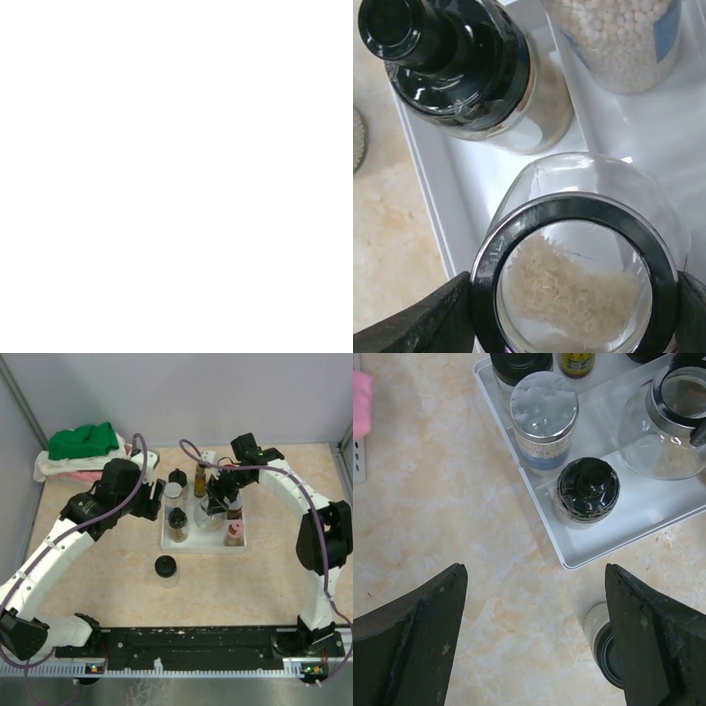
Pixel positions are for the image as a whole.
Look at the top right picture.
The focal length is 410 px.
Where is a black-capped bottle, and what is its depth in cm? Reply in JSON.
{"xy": [462, 69], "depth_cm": 15.6}
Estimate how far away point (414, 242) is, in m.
0.302
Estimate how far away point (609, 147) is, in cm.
26.6
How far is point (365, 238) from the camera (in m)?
0.310
